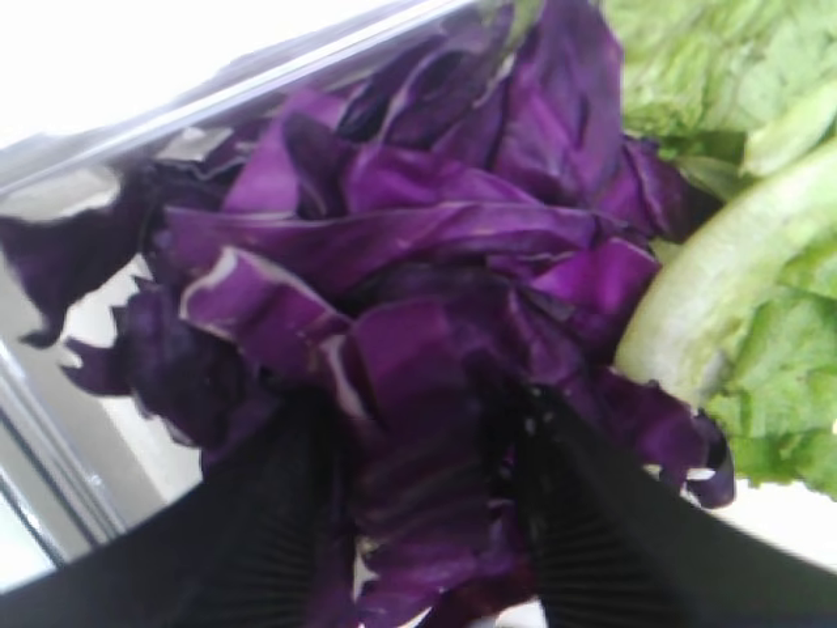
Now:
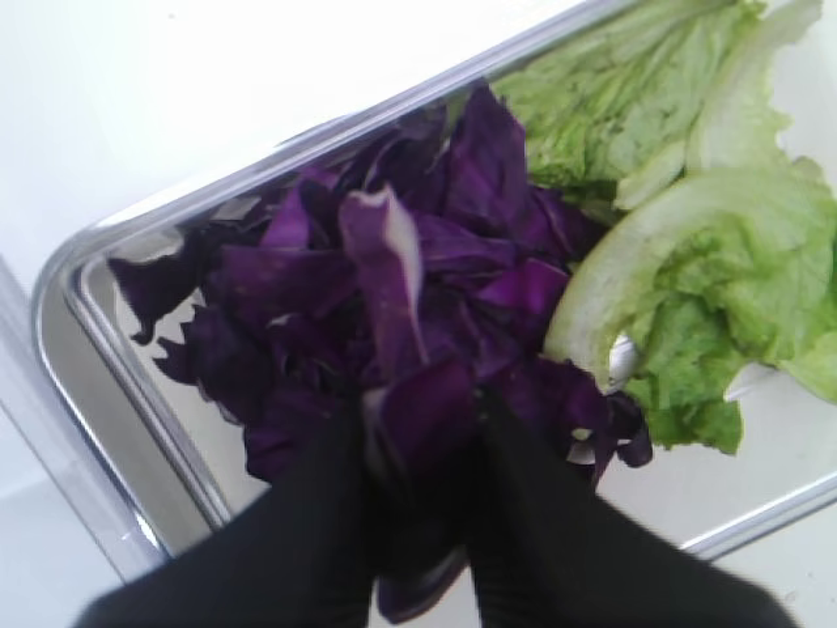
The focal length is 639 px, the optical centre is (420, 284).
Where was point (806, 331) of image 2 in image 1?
out of view
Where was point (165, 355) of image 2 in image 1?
[77, 362]
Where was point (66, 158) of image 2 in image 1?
out of view
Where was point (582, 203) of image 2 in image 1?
[681, 161]
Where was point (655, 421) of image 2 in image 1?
[739, 449]
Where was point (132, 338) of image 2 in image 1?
[24, 340]
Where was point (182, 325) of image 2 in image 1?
[113, 309]
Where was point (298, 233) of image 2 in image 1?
[284, 188]
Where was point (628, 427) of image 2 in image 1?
[708, 458]
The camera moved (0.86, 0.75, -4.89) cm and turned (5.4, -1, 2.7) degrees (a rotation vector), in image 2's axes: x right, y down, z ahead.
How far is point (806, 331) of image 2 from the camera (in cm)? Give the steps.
In image 1: out of view, so can't triangulate
Depth by eye ≈ 17.4 cm
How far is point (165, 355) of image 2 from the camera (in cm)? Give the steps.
In image 1: (77, 362)
Lens distortion: small
Corrected for the turn = (77, 362) rotated by (-5.4, 1, -2.7) degrees = (91, 439)
Disparity in y = 439 - 355 = 84 px
Pixels from centre = 439 - 284 = 155 px
Depth = (focal length · move down - pixels from centre · move ahead) / disparity = (639 · 0.75 - 155 · (-4.89)) / 84 = (479.25 - (-757.95)) / 84 = 1237.2 / 84 = 14.7 cm
